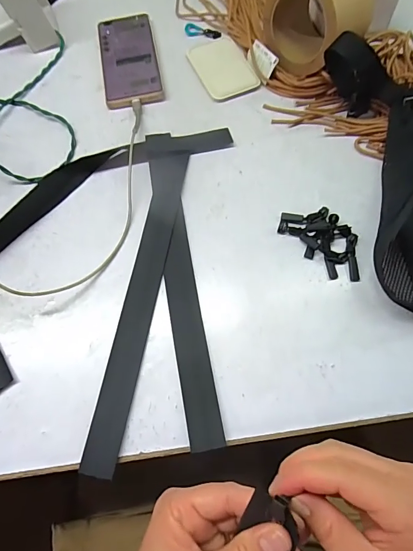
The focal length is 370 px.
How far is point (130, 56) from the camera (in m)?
0.498
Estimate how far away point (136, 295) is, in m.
0.373
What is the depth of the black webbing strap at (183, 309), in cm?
38.7
